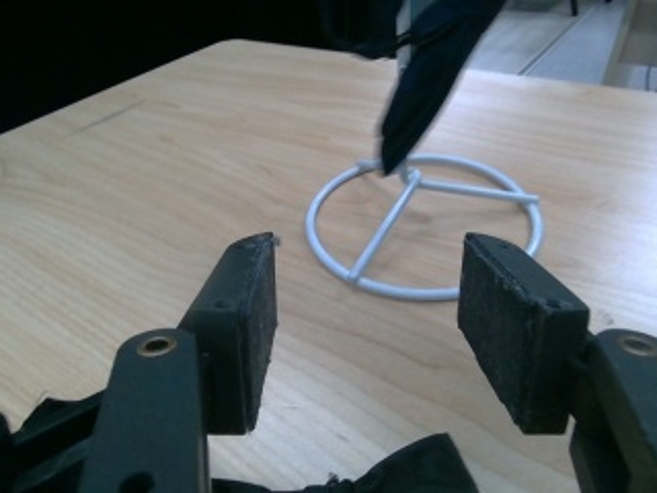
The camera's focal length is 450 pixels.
Is it the spot at pixel column 512, row 372 or the spot at pixel column 631, row 42 that's farther from the camera? Reply in plain English.
Answer: Farther: the spot at pixel column 631, row 42
Could you estimate how far the spot at pixel column 333, row 428 is from the camera, in cm? Reply in plain English.
Answer: About 17.5 cm from the camera.
Who is nearer to the camera, the spot at pixel column 520, row 276 or the spot at pixel column 549, row 452? Reply in plain English.
Answer: Should be the spot at pixel column 520, row 276.
Estimate depth: the spot at pixel column 483, row 60. Answer in cm. Reply in plain English.
Answer: About 219.6 cm.
